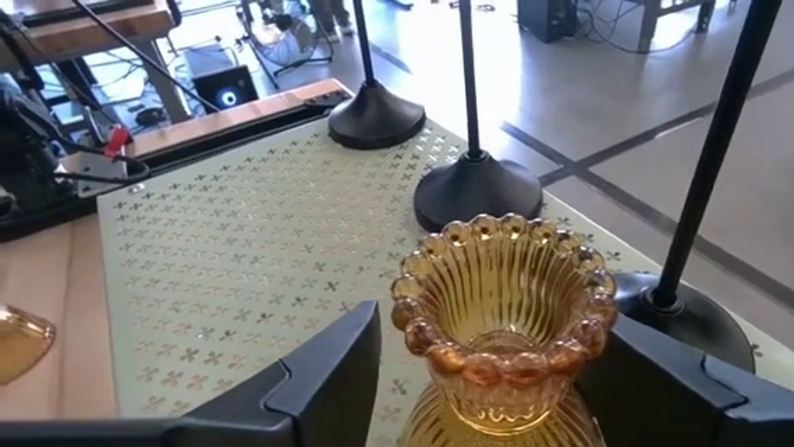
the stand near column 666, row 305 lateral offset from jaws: Right 6 centimetres
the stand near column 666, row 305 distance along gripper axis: 4 centimetres
